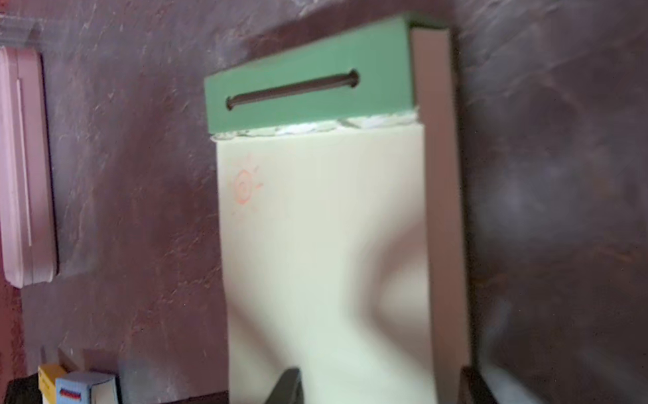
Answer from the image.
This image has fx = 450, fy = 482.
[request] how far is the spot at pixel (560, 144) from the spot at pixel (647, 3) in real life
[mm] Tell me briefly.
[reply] About 28 mm.
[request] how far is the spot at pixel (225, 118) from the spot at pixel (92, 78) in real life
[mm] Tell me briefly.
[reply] About 223 mm.
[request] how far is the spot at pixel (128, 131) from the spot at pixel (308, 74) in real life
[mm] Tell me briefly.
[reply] About 197 mm.
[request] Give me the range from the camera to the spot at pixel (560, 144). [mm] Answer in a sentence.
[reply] I'd say 85 mm.
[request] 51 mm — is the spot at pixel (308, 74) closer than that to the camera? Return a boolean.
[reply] false
